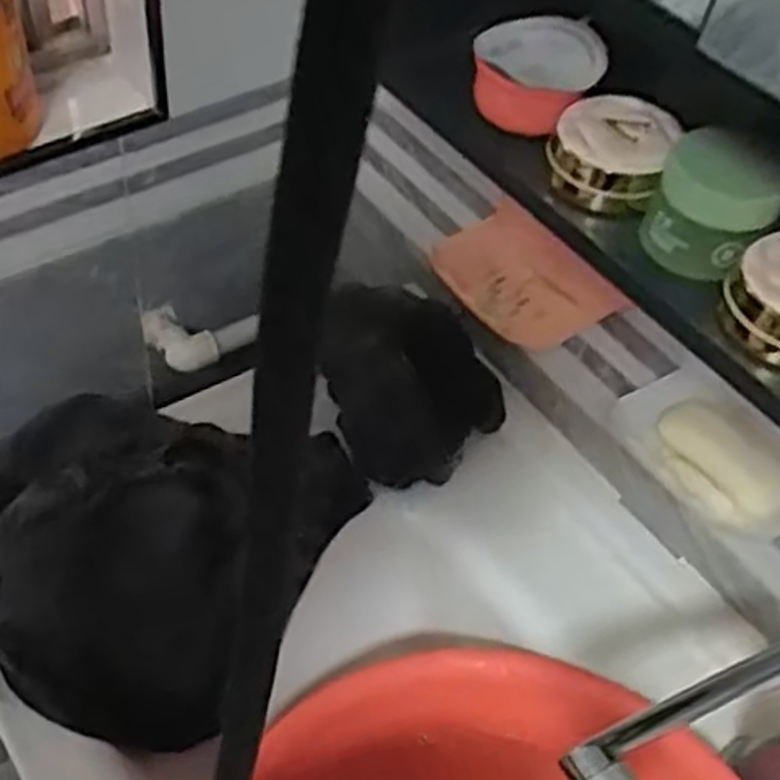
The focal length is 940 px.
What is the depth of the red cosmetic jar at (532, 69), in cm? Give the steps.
Endpoints: (473, 69), (607, 69)
Physical size ~ 8.7 cm
Size in the image = 607 - 473 = 134 px
Depth = focal length * physical size / size in the image = 940 * 8.7 / 134 = 61.0 cm
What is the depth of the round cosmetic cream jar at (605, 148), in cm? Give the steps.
Endpoints: (635, 97), (580, 209)
Physical size ~ 7.5 cm
Size in the image = sqrt((635 - 580)**2 + (209 - 97)**2) = 125 px
Depth = focal length * physical size / size in the image = 940 * 7.5 / 125 = 56.4 cm
